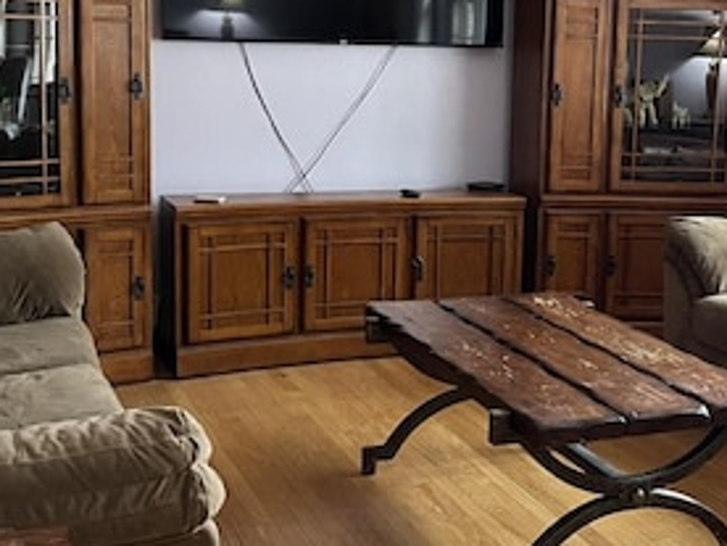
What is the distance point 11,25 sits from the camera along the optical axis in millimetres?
4382

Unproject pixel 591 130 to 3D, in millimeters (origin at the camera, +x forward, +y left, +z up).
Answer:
(5154, -971, 607)

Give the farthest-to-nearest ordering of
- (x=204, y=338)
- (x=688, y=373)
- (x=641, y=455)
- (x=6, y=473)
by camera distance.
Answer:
(x=204, y=338) > (x=641, y=455) > (x=688, y=373) > (x=6, y=473)

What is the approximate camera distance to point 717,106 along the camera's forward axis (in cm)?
515

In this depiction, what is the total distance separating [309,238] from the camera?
489 centimetres

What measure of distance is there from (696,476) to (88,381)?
185 centimetres

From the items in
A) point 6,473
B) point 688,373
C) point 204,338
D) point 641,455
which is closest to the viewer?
point 6,473

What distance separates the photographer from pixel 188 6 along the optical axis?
16.1 feet

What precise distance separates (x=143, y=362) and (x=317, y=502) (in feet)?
4.69

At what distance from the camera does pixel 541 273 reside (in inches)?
206

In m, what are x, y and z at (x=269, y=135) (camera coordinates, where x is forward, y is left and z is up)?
(5.22, 0.38, 0.58)

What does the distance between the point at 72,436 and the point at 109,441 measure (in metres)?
0.07

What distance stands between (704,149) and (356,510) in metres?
2.56

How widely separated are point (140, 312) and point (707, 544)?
237 centimetres

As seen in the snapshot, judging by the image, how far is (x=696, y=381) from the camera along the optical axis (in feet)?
9.94

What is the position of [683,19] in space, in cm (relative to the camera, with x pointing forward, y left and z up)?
(511, -137, 108)

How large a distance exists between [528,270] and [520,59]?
94cm

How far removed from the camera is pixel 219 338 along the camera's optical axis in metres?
4.84

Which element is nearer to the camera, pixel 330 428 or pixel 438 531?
pixel 438 531

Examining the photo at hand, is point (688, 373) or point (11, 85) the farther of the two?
point (11, 85)

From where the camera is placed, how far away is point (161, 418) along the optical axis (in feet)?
6.96

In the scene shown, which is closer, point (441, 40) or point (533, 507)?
point (533, 507)

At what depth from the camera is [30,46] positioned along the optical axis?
442cm
